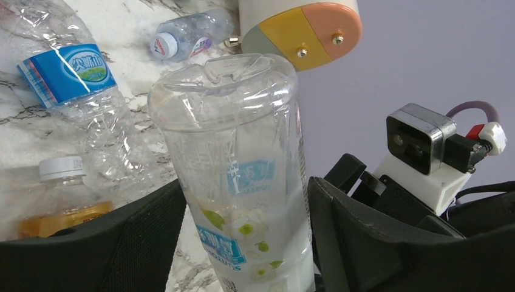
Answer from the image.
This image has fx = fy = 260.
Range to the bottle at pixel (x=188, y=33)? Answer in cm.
I'd estimate 36.1 cm.
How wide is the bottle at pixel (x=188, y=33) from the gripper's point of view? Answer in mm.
It's about 54 mm across.
